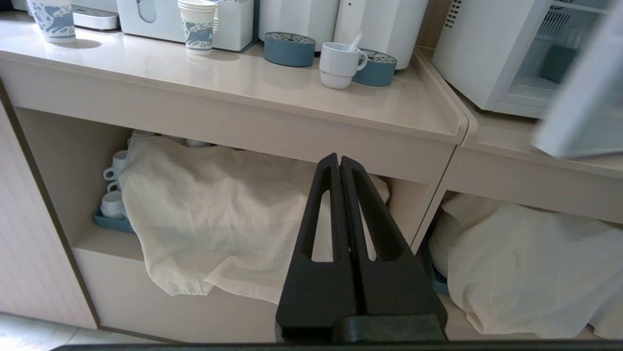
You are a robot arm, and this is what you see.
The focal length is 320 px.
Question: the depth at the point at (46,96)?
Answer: approx. 58.3 centimetres

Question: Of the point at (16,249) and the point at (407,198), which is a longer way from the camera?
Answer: the point at (16,249)

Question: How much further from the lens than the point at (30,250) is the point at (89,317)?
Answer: approx. 14.7 centimetres

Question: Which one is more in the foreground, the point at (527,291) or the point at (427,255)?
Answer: the point at (527,291)

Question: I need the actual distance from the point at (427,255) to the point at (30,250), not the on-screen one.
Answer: approx. 108.3 centimetres

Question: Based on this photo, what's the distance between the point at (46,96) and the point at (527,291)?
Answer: approx. 113.0 centimetres

